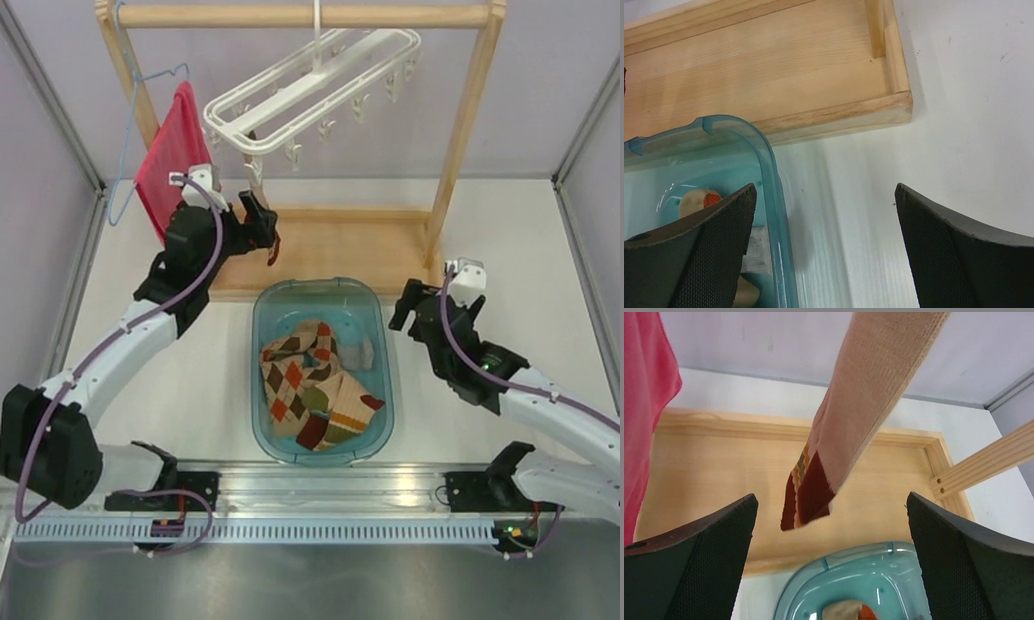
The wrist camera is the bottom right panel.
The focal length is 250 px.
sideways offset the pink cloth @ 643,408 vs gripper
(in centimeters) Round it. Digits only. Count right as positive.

-18

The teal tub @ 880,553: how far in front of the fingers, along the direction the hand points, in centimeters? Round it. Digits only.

5

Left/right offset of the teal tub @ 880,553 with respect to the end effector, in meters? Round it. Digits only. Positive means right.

0.07

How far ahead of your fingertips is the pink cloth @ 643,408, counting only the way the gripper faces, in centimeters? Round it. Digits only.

12

